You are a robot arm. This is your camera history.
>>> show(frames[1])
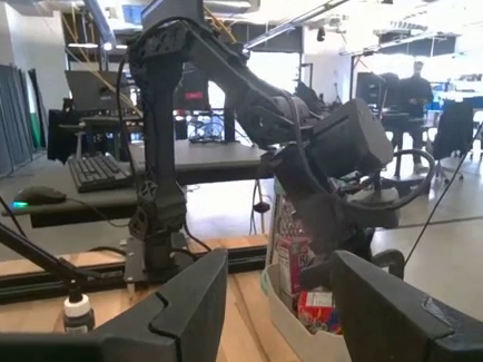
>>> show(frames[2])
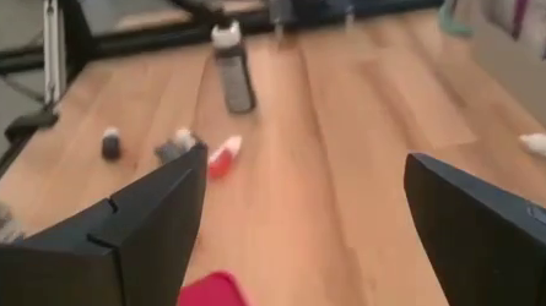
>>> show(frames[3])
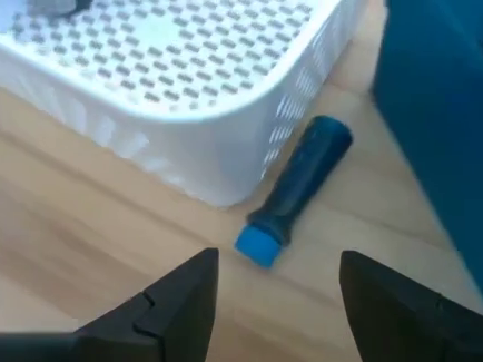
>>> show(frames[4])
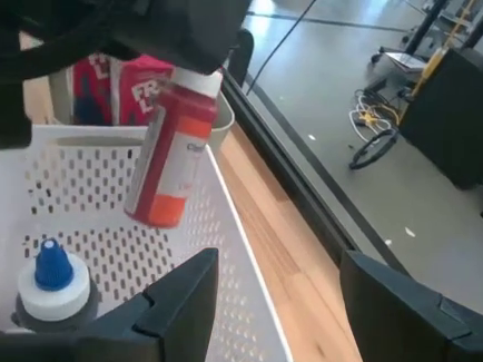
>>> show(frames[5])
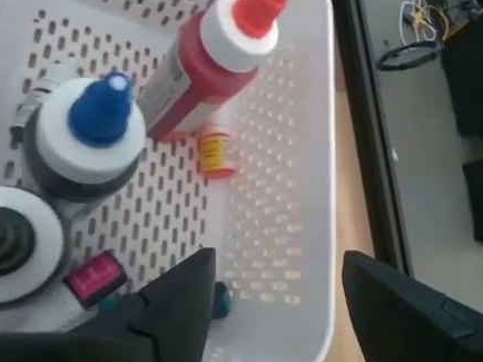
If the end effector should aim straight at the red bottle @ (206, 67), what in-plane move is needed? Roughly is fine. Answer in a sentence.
The alignment correction needed for the red bottle @ (206, 67) in the end effector's frame is 3 cm left and 5 cm up.
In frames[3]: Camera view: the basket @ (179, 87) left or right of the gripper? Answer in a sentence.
In the photo, the basket @ (179, 87) is found to the left of the gripper.
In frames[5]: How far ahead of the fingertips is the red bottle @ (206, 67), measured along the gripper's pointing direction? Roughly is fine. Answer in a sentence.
Along where the gripper points, the separation between its tips and the red bottle @ (206, 67) is 6 cm.
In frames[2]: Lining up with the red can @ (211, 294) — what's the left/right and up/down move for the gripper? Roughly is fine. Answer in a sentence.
Lining the jaws up with the red can @ (211, 294) requires a translation of 5 cm left and 16 cm down.
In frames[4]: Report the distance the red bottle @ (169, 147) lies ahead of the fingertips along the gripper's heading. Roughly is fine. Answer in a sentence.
Moving straight along its axis, the tool tip reaches the level of the red bottle @ (169, 147) after 10 cm.
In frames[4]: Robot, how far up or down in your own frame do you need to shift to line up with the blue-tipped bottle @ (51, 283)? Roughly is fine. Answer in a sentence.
The TCP, moving up or down in the tool frame to center on the blue-tipped bottle @ (51, 283), needs to go 3 cm down.
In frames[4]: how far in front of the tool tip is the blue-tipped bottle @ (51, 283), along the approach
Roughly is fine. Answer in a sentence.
Counting only the direction the gripper points, the blue-tipped bottle @ (51, 283) is ahead of the jaw tips by 3 cm.
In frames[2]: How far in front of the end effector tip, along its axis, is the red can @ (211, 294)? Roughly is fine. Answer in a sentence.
Moving straight along its axis, the tool tip reaches the level of the red can @ (211, 294) after 11 cm.
